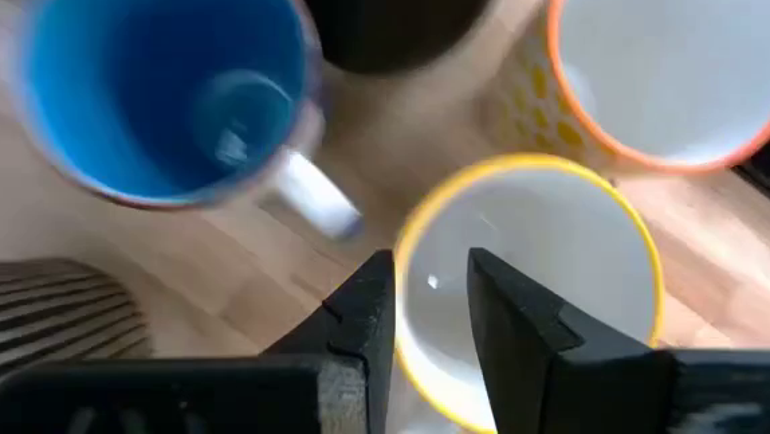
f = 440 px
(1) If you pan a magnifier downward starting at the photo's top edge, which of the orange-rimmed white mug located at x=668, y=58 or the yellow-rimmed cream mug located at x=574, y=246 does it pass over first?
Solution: The orange-rimmed white mug.
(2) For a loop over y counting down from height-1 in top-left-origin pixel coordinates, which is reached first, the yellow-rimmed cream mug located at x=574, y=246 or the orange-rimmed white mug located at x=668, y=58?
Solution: The yellow-rimmed cream mug.
